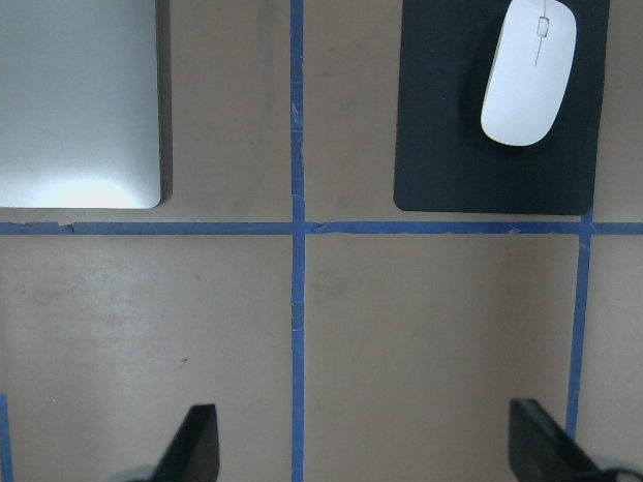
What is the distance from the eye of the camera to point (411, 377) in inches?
16.10

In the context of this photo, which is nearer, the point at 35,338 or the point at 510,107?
the point at 510,107

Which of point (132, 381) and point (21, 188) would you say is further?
point (132, 381)

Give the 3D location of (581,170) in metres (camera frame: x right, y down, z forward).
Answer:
(0.213, -0.058, 0.392)

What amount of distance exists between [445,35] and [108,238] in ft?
1.021

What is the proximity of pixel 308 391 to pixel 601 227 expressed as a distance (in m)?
0.281

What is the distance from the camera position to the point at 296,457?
414mm

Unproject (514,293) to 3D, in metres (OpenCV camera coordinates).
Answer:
(0.162, 0.044, 0.403)

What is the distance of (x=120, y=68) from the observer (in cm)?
36.5

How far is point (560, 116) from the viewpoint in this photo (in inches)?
15.20

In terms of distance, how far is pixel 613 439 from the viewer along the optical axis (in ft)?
1.387

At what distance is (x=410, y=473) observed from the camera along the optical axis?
0.420 m

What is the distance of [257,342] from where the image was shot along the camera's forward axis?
0.401 meters

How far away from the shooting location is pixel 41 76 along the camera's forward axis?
1.194 ft

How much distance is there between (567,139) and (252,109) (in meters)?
0.254

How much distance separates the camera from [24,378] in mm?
397

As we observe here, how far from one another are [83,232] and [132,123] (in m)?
0.096

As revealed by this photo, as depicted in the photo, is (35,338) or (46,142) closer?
(46,142)

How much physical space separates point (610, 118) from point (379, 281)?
0.230 metres

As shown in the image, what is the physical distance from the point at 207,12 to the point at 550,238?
328mm

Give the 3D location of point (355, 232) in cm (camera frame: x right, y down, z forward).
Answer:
(2.7, -0.7, 39.2)
